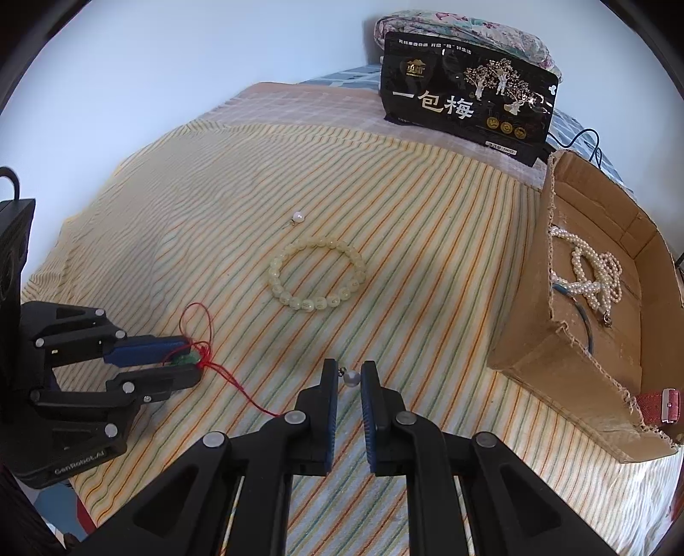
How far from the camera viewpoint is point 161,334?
0.490ft

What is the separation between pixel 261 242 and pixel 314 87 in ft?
1.625

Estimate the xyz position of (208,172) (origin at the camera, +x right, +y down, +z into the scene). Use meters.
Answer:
(-0.158, -0.146, 0.250)

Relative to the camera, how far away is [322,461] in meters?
0.066

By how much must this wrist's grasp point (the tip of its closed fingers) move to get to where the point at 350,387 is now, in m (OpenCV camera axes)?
(0.002, 0.009, 0.000)

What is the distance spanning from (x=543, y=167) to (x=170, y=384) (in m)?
0.480

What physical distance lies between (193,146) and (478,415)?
460 mm

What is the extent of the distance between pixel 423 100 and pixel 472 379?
0.337 meters

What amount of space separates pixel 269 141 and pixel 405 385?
0.311m

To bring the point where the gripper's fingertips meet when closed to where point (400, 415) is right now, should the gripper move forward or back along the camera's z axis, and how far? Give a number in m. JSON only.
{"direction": "back", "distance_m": 0.049}

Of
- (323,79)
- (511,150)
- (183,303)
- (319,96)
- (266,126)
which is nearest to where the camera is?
(183,303)

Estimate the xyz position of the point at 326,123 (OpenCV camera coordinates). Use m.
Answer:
(-0.026, -0.243, 0.307)

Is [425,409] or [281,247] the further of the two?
[281,247]

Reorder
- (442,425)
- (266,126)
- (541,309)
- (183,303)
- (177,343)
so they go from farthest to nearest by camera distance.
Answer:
(266,126) → (183,303) → (177,343) → (442,425) → (541,309)

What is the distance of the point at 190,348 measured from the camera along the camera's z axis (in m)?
0.142

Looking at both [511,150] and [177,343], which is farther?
[511,150]

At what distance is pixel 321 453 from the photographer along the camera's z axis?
6.8 cm

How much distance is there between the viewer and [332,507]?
0.319ft

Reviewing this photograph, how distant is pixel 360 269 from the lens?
0.542ft

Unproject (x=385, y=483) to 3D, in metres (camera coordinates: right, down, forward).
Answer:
(0.020, 0.089, 0.103)

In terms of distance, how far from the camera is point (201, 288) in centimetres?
16.7

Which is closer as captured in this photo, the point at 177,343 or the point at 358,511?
the point at 358,511

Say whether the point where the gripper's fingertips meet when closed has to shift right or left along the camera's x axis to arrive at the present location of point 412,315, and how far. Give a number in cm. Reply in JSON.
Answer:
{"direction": "right", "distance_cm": 3.8}

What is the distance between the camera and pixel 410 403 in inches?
4.85

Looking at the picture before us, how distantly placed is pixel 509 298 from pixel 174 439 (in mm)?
227

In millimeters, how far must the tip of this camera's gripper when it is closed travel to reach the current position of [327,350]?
17

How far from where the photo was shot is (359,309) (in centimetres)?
15.3
